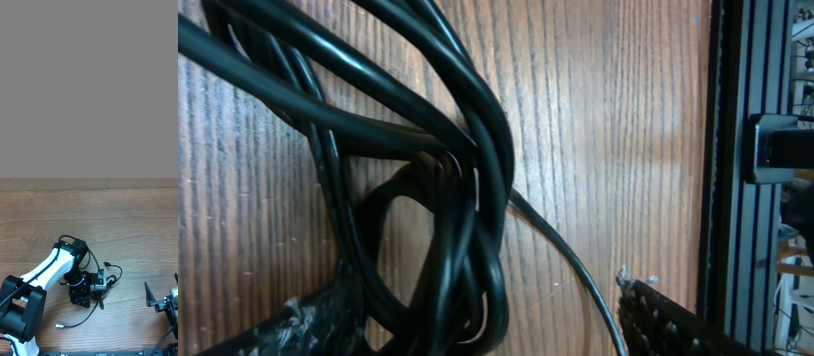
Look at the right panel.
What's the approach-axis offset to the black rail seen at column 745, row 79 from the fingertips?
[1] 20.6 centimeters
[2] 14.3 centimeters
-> [2] 14.3 centimeters
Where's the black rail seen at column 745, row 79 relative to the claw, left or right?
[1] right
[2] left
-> [1] right
